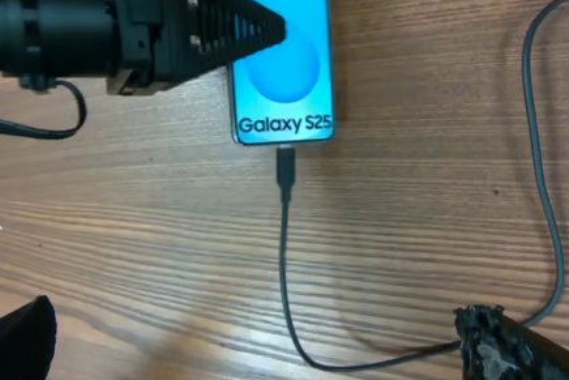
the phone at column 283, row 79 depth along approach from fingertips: 7.5 inches
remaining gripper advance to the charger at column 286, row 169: 8.2 inches
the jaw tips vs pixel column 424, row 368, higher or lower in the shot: Higher
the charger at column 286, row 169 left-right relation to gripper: Right
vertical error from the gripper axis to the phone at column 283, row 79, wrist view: 0.5 inches up
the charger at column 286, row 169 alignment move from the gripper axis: 0.7 inches right; 2.2 inches down
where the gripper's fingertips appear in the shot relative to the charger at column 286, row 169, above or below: Below
